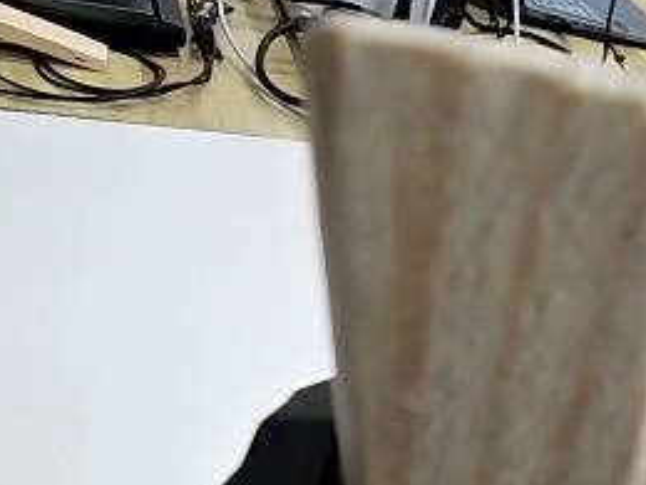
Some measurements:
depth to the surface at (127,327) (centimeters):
37.3
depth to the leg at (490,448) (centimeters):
5.5
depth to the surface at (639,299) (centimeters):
5.2
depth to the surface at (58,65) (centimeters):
55.0
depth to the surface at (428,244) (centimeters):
5.4
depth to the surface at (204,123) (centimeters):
54.5
